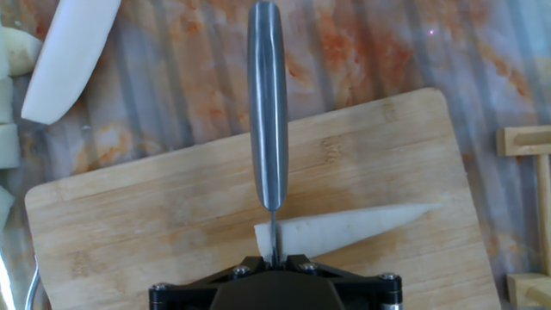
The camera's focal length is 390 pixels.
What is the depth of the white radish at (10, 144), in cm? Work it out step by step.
Real span: about 3.6 cm
Edges: (10, 124), (10, 168)
Apparent span = 168 - 124 = 44 px
Depth = focal length * real span / apparent span = 390 * 3.6 / 44 = 31.9 cm
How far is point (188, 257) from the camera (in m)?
0.302
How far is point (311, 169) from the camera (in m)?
0.300
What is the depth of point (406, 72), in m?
0.316
